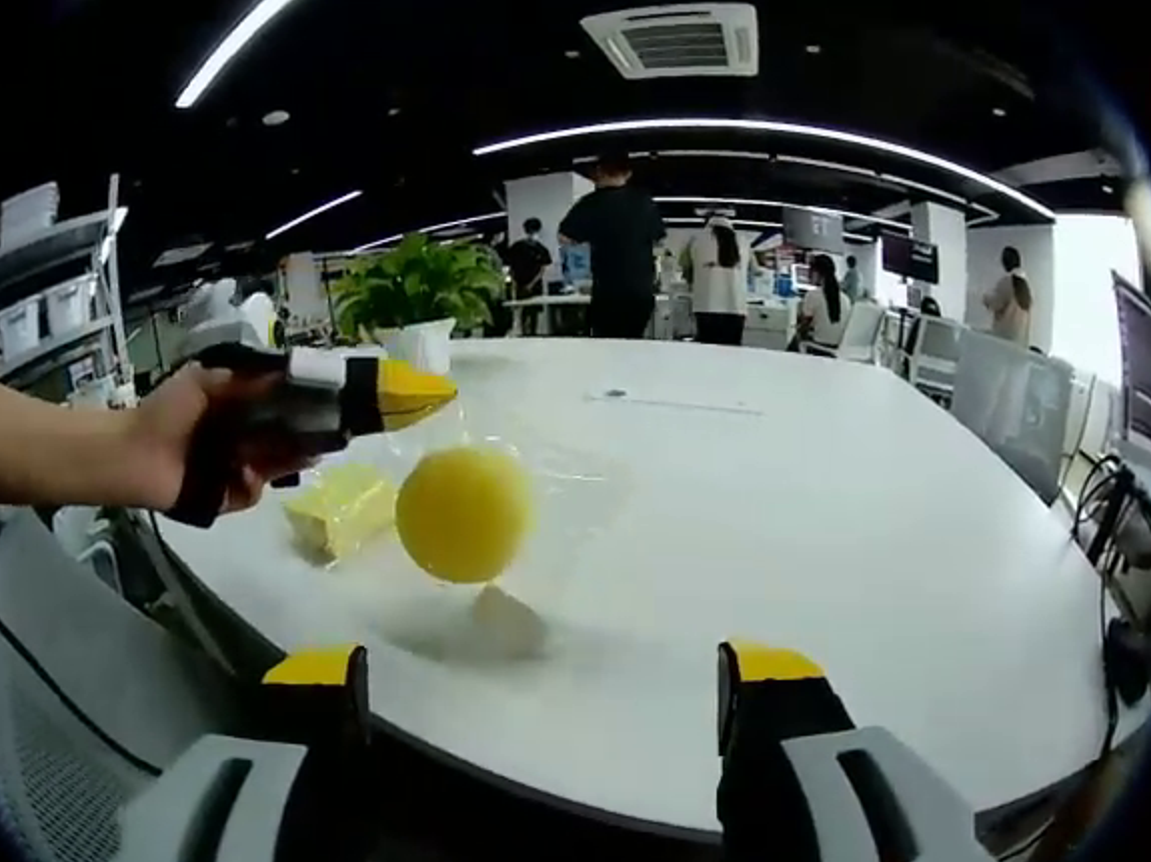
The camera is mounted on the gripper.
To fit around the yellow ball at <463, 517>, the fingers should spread 0.077 metres.
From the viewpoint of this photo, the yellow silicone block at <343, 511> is 0.319 metres away.
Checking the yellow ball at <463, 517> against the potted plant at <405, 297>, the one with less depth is the yellow ball.
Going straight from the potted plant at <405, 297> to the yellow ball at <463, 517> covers 0.697 metres.
